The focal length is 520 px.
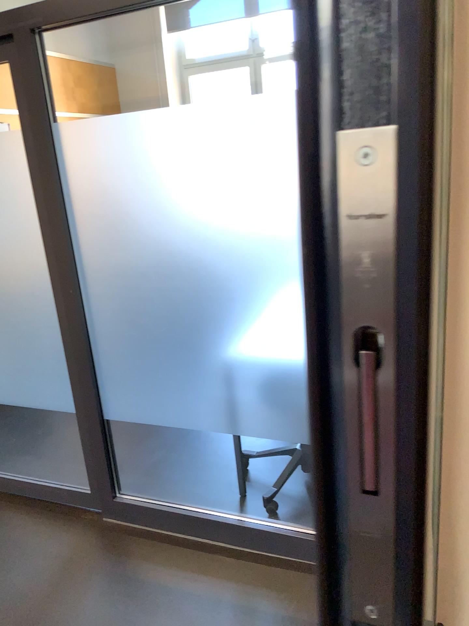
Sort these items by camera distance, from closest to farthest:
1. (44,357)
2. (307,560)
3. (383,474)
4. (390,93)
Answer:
1. (390,93)
2. (383,474)
3. (307,560)
4. (44,357)

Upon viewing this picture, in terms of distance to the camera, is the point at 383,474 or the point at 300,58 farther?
the point at 383,474

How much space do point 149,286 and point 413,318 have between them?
1775mm

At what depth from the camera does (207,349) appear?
6.55 feet

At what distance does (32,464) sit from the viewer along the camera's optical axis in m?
2.89

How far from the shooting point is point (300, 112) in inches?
11.1

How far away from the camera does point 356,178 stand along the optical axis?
0.27 metres

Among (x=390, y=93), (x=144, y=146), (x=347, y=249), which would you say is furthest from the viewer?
(x=144, y=146)

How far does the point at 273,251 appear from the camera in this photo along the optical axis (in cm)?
177

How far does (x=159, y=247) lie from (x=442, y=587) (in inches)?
54.0

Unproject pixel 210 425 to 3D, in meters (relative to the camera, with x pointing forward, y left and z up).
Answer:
(2.07, 0.09, -0.47)

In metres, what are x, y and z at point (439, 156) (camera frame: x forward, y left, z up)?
(0.29, -0.12, 0.08)

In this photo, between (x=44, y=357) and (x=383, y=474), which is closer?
(x=383, y=474)

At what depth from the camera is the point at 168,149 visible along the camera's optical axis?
181 cm

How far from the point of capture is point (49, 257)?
2.11 metres

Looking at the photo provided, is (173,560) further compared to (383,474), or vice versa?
(173,560)

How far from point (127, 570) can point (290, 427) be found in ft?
2.95

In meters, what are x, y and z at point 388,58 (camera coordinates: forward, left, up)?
(0.26, -0.08, 0.12)

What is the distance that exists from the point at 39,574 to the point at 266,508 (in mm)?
988

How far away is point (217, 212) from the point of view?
181 cm

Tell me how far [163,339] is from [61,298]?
485mm

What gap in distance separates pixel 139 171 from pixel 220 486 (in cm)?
158

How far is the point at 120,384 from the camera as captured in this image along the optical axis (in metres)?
2.21
